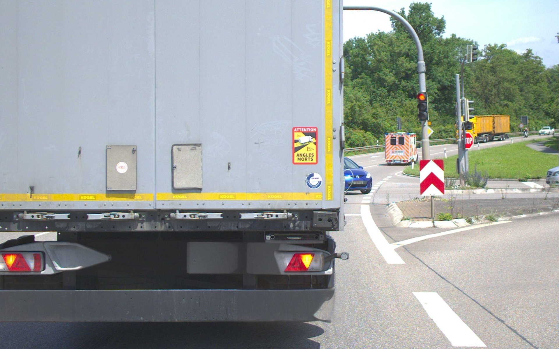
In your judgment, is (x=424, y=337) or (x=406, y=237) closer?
(x=424, y=337)

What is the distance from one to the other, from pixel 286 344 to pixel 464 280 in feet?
17.3

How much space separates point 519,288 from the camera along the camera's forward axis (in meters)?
11.3

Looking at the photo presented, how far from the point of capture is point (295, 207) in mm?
6686

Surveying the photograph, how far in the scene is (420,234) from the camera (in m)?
18.8

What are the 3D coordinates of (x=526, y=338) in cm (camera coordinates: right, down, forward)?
(207, 138, 827)

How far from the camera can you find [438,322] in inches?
354

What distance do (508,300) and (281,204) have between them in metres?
4.64

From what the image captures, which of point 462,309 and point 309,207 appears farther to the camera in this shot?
point 462,309

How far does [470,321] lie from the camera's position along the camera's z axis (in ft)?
29.7

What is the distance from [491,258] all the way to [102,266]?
8820mm

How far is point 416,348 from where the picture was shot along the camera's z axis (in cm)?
777

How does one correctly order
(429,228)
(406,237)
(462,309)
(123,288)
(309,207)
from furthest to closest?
(429,228), (406,237), (462,309), (123,288), (309,207)

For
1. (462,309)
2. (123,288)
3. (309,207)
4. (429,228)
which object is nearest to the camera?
(309,207)

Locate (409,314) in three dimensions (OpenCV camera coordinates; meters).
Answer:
(1.24, 1.35, 9.41)

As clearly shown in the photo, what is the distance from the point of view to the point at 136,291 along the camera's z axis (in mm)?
7880

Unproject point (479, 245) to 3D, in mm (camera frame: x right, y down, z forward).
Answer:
(3385, 1237, 16761)

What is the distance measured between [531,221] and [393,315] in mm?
13121

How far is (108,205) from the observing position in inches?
264

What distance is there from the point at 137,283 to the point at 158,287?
1.01ft

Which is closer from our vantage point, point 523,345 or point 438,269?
point 523,345

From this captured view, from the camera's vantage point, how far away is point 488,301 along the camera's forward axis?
409 inches

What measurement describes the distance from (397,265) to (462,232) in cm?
571
